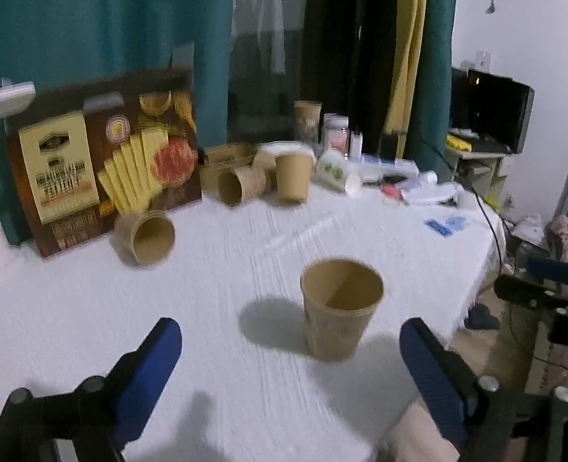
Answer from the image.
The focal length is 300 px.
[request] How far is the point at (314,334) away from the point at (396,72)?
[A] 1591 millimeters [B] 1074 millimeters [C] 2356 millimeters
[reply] [B]
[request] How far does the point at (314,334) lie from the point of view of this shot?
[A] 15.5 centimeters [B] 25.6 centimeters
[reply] [B]
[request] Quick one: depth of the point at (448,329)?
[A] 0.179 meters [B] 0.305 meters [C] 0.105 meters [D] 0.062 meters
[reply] [B]
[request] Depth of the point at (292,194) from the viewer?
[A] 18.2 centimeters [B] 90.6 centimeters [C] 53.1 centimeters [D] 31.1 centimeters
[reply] [C]
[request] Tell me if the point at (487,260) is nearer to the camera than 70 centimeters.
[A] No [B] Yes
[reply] [B]
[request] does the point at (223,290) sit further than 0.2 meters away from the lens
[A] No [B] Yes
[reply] [B]
